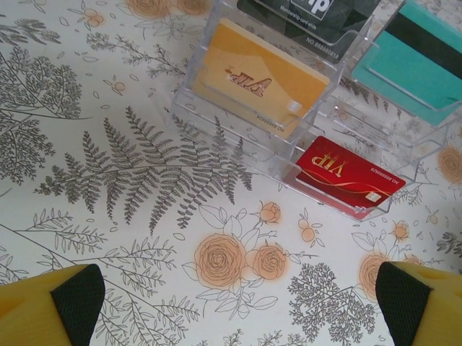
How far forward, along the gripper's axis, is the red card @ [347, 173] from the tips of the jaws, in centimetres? 13.7 centimetres
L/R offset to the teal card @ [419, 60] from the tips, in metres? right 0.129 metres
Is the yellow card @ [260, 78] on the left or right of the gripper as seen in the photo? right
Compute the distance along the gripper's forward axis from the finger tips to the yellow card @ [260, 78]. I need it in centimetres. 14.2 centimetres
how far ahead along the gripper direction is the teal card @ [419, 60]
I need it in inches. 5.7 inches
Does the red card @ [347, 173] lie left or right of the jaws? right
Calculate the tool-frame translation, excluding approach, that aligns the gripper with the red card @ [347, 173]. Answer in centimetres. right 9.1 centimetres, down 2.8 centimetres
